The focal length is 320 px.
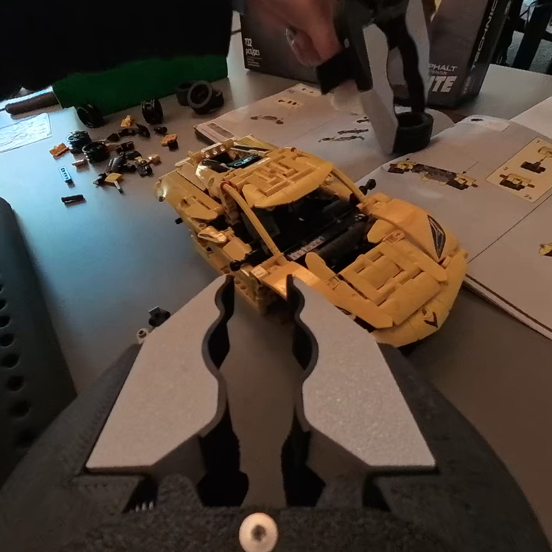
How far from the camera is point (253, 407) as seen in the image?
0.19 metres

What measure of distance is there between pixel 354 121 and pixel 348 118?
0.01m

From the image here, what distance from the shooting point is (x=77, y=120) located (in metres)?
0.56

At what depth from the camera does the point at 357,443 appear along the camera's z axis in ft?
0.21

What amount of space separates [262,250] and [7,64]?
250 mm

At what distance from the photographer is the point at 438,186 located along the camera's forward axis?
304mm

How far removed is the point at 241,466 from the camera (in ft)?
0.54

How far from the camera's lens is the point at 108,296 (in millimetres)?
266

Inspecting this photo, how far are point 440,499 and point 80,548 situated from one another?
0.06m

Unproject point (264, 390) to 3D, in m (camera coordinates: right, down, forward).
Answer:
(-0.008, 0.073, 0.194)

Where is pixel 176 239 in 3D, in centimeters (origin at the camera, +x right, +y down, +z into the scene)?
(-9.7, -3.2, 31.2)

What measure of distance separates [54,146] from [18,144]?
0.322 feet

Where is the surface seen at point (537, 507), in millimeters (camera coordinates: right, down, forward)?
(121, 108, 142)

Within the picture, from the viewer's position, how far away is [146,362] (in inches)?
3.30

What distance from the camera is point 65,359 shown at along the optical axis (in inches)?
8.83

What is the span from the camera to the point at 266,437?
0.571ft
